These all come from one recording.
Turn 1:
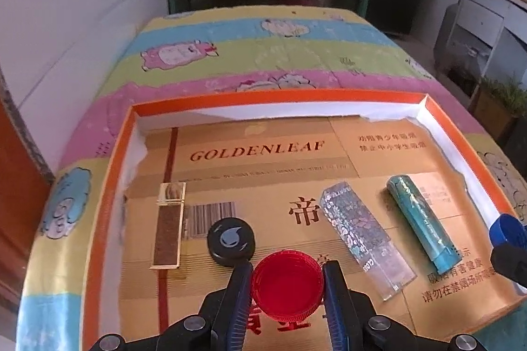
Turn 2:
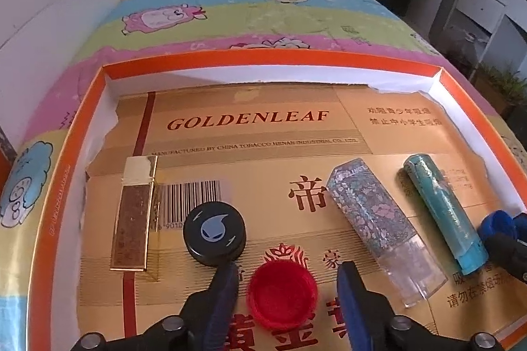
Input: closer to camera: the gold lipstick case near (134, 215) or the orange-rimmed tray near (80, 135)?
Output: the gold lipstick case
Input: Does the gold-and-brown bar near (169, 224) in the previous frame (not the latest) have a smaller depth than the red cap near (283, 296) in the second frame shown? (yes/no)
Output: no
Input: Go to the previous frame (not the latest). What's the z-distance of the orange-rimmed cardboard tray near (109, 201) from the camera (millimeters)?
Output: 167 mm
